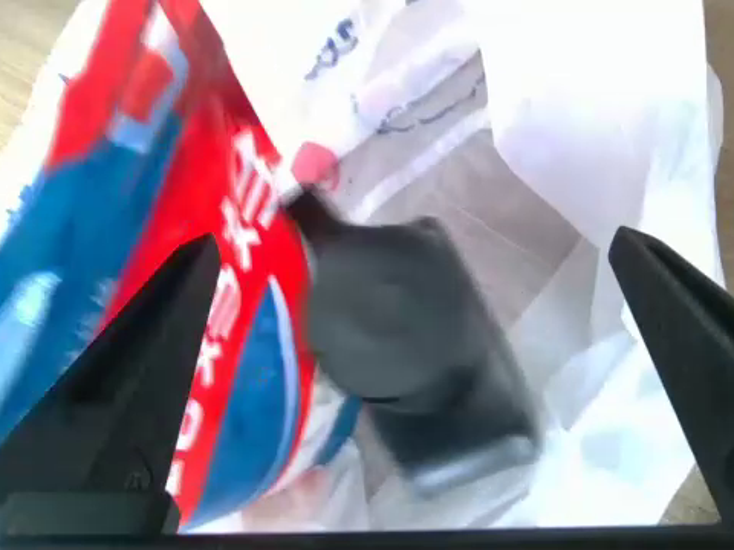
Query: Figure out whether the point at [205, 474] or the point at [396, 165] is nearer the camera.
Result: The point at [205, 474].
Query: I want to know how far the point at [324, 142] is from the camera.
Result: About 226 mm.
Query: Depth ordering question: the point at [268, 514] in front of the point at [254, 358] relative to the camera? Return a boolean.
Result: False
Query: I want to know how far the point at [324, 142] is from the point at [321, 468].
Result: About 139 mm.
